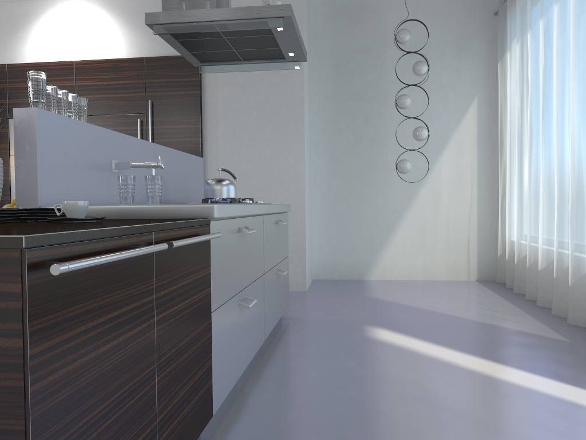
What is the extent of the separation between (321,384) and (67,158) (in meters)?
1.61

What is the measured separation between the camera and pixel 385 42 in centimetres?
599

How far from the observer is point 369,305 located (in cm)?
456

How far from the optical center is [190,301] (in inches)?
67.2

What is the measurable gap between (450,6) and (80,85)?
4.28 m

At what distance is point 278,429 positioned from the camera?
2.04 m

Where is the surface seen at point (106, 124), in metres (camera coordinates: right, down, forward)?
(-2.02, -1.03, 5.49)

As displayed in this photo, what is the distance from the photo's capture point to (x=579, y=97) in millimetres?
3603

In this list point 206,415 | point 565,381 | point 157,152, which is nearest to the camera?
point 206,415

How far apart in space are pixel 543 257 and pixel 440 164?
1946 millimetres

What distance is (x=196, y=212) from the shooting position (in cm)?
194

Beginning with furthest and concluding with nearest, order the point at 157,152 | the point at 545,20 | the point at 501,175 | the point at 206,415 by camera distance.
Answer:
1. the point at 501,175
2. the point at 545,20
3. the point at 157,152
4. the point at 206,415

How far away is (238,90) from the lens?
5.36 meters

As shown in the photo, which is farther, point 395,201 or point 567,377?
point 395,201

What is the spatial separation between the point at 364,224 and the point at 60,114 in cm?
432

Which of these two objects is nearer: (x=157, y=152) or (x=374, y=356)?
(x=374, y=356)

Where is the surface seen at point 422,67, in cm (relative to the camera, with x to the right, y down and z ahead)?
(133, -157, 524)

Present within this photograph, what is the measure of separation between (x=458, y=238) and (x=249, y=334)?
4.00 meters

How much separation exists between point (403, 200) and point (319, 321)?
101 inches

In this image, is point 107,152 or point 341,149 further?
point 341,149

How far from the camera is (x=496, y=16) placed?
230 inches

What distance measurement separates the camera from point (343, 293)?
17.1ft

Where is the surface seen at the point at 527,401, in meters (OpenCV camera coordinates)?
(1.07, 0.82, 2.30)
